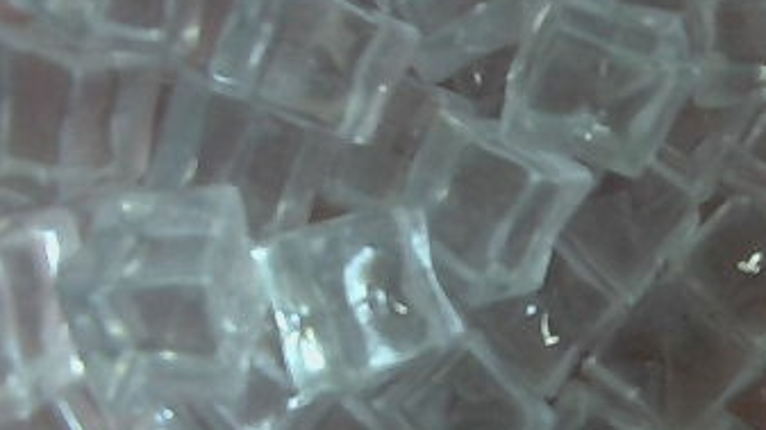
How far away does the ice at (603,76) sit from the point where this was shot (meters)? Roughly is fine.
Around 0.17 m.
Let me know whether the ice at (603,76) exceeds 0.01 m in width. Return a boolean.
True
